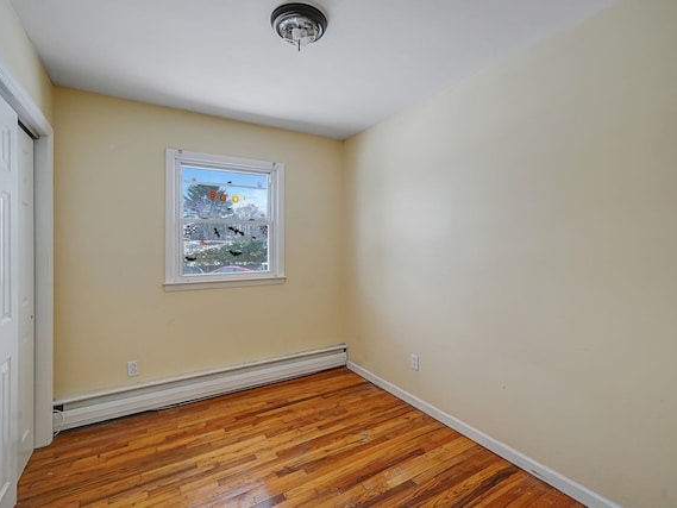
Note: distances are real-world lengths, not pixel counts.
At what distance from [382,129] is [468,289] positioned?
5.41 ft

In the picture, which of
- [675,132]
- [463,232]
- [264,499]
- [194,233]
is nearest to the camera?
[675,132]

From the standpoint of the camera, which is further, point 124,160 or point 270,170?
point 270,170

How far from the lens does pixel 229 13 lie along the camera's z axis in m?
1.67

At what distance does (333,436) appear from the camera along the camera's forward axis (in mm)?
2320

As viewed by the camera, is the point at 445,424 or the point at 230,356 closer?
the point at 445,424

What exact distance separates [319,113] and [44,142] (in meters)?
1.94

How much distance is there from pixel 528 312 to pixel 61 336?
3.12m

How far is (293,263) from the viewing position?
11.0 feet

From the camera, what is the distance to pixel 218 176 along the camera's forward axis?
9.94 ft

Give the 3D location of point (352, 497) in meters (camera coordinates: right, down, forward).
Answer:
(0.07, 1.27, 1.75)

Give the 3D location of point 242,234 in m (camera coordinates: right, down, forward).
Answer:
(-0.91, -0.18, 3.16)

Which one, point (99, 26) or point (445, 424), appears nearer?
point (99, 26)

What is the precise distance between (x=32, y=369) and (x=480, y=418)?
2.90m

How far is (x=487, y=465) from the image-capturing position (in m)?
2.01

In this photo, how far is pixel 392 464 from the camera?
6.62ft

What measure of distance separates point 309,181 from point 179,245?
4.57ft

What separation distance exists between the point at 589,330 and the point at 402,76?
6.19 feet

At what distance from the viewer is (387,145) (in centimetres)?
301

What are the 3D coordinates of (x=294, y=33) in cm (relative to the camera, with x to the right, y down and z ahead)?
(-23, -114, 174)

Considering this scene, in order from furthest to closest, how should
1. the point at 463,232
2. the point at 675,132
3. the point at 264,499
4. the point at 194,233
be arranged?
the point at 194,233 > the point at 463,232 > the point at 264,499 > the point at 675,132

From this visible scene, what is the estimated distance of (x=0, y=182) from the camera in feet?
4.78

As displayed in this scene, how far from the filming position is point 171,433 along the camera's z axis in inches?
92.2
